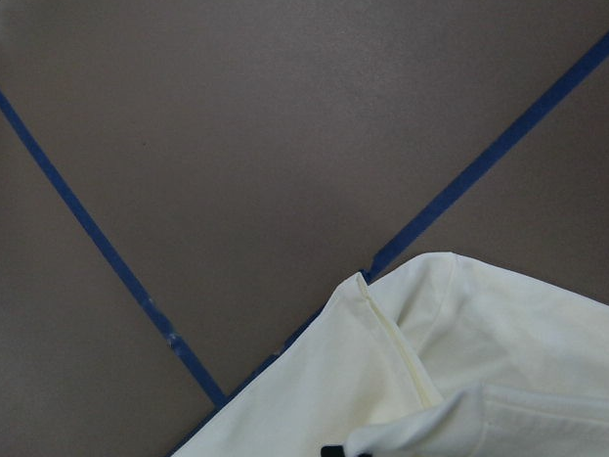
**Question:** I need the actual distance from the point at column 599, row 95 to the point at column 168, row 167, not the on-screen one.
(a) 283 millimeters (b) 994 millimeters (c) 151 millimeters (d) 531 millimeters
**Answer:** a

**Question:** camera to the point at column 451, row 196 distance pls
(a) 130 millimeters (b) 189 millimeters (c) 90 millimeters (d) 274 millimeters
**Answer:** d

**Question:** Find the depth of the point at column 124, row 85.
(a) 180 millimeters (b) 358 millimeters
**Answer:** b

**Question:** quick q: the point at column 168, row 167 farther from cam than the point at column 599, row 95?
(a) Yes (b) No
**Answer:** a

